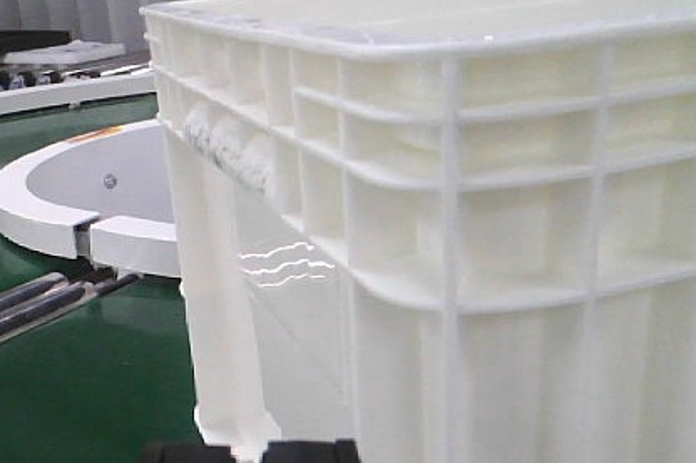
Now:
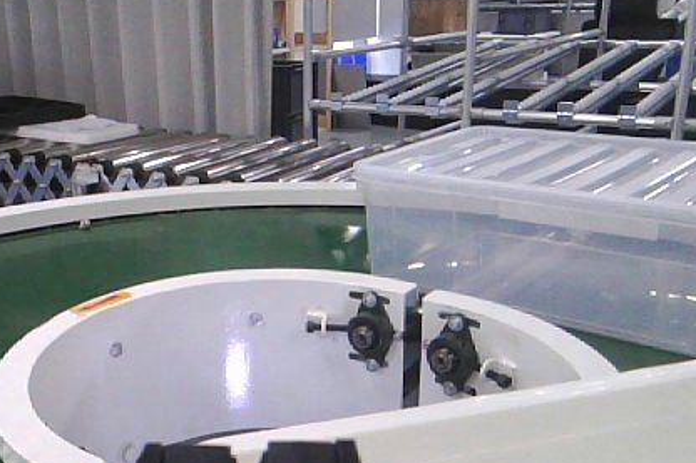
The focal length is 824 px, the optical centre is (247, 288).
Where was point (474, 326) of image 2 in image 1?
hidden
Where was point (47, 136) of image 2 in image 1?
[35, 59]
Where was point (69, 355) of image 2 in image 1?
[64, 177]
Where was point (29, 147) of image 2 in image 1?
[17, 70]
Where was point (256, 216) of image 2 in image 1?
hidden
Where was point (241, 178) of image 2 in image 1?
hidden
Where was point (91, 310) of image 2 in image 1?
[82, 140]
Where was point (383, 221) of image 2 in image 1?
hidden
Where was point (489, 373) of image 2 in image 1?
hidden
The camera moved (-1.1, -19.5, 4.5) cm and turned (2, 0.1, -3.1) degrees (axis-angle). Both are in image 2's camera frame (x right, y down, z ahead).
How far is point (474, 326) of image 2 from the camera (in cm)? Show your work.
Same point in image 1: hidden, so can't triangulate
Depth by eye ≈ 100.1 cm
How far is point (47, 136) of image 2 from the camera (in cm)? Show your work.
Same point in image 1: (35, 59)
Lens distortion: small
With the camera's turn undone = (35, 59) rotated by (-2, -0.1, 3.1) degrees = (47, 79)
Disparity in y = 79 - 136 = -57 px
Pixels from centre = 79 - 288 = -209 px
Depth = (focal length * move down - pixels from centre * move ahead) / disparity = (824 * (-19.5) - (-209) * 4.5) / (-57) = (-16068 - (-940.5)) / (-57) = -15127.5 / (-57) = 265.4 cm
